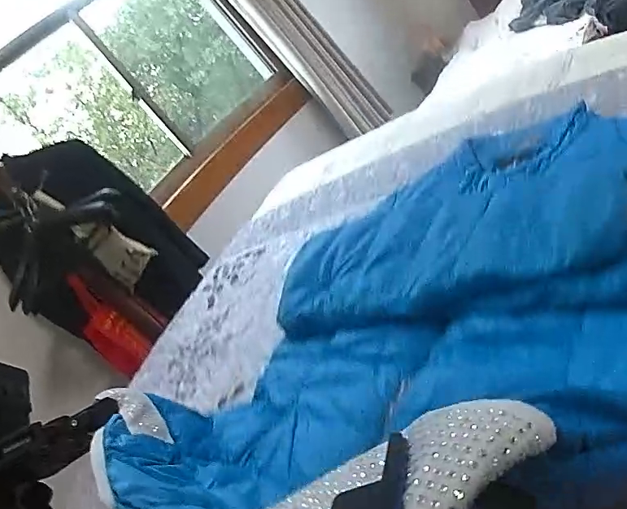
3D dist the surface at (x=80, y=59) to the surface at (x=284, y=441)	2.01 meters
the surface at (x=272, y=55) depth value	2.38 meters
excess range of the surface at (x=289, y=97) relative to the surface at (x=70, y=30)	0.54 meters
